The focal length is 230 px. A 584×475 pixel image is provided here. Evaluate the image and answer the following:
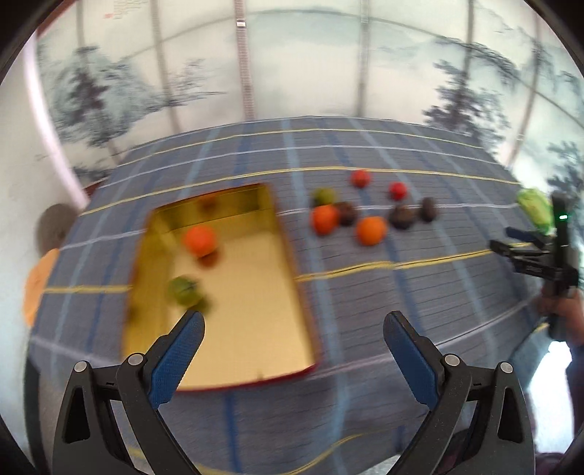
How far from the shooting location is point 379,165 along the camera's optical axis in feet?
1.352

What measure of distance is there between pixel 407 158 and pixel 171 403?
1.957 feet

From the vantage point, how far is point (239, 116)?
2.896ft

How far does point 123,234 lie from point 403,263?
44.7 centimetres

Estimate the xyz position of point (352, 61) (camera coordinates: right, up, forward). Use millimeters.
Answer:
(251, 783, 676)

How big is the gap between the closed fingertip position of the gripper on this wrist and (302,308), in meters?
0.060

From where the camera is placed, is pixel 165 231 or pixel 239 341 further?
pixel 165 231

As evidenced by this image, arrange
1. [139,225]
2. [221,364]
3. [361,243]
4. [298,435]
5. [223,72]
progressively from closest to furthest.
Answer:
[298,435] < [221,364] < [361,243] < [139,225] < [223,72]

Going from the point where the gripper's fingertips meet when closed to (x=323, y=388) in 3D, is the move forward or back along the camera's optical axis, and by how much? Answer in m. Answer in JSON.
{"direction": "forward", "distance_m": 0.045}

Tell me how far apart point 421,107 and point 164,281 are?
1.156 metres

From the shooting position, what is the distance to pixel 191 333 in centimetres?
9.1

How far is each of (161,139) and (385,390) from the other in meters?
0.832

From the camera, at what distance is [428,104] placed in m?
0.744

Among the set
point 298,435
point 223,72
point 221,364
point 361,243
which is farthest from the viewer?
point 223,72

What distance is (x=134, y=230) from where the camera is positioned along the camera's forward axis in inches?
12.58

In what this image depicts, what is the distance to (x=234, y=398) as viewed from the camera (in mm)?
172

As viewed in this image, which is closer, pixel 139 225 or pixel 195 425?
pixel 195 425

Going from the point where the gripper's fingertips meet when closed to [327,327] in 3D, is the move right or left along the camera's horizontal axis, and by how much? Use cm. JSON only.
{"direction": "right", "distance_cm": 3.5}

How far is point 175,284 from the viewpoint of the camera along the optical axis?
0.216 meters

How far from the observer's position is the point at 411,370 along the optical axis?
0.235ft

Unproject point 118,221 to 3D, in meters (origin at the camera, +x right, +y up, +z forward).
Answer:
(-0.339, 0.050, 0.337)

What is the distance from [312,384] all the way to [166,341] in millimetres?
153

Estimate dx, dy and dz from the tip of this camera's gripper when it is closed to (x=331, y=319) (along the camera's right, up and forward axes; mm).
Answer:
(40, -39, 91)

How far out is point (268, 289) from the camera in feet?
0.811

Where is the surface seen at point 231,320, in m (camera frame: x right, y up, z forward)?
(-0.065, -0.077, 0.224)

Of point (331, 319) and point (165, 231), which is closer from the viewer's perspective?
point (331, 319)

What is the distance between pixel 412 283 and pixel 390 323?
6.82 inches
